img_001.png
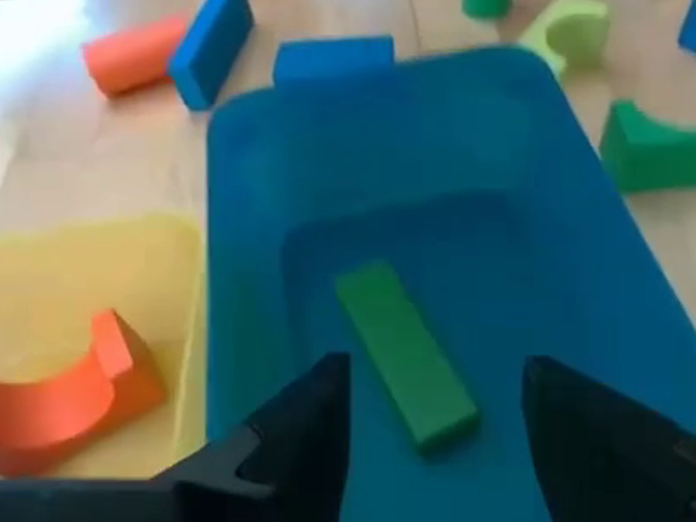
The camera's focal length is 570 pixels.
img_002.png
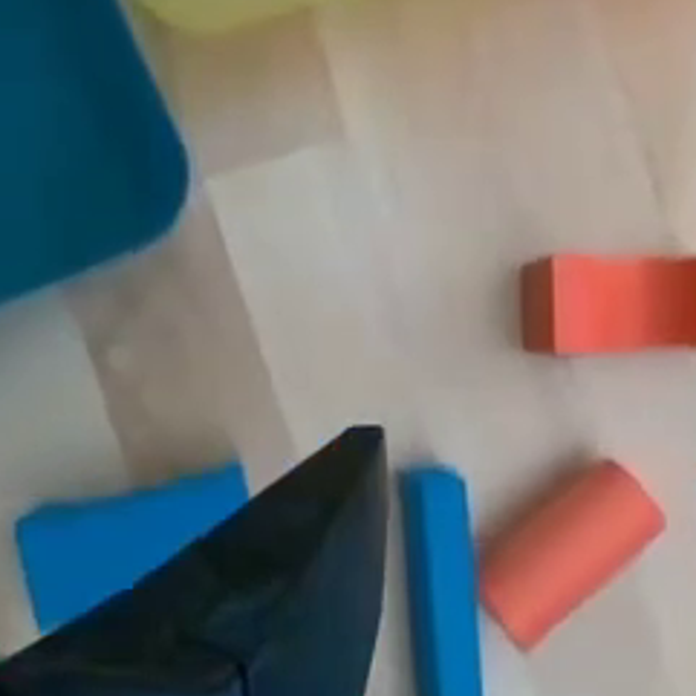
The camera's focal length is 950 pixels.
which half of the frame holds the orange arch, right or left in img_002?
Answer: Right
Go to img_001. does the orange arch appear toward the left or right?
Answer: Left
